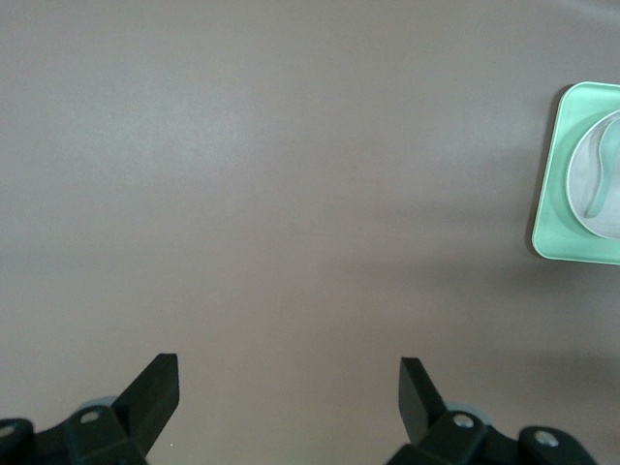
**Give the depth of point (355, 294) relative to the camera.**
approx. 60.0 cm

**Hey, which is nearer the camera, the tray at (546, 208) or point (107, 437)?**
point (107, 437)

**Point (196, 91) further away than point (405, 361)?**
yep

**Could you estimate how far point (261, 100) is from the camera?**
approx. 54.5 cm

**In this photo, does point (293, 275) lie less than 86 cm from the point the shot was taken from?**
yep

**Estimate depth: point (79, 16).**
approx. 52.0 cm

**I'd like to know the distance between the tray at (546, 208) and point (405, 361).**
approx. 55.1 cm

